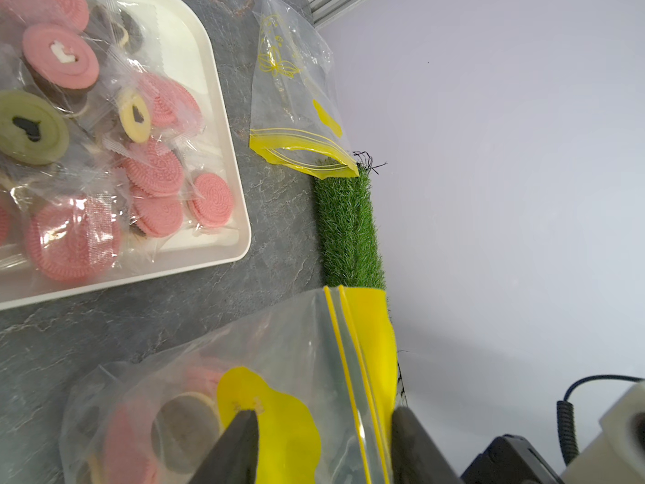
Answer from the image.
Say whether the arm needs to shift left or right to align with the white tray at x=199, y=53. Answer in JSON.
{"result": "left"}
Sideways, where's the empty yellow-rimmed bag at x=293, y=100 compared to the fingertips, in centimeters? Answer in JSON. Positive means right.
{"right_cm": -2.9}
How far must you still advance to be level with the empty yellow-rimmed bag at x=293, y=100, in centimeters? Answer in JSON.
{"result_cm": 35.4}
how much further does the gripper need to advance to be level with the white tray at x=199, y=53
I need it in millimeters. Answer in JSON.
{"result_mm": 286}
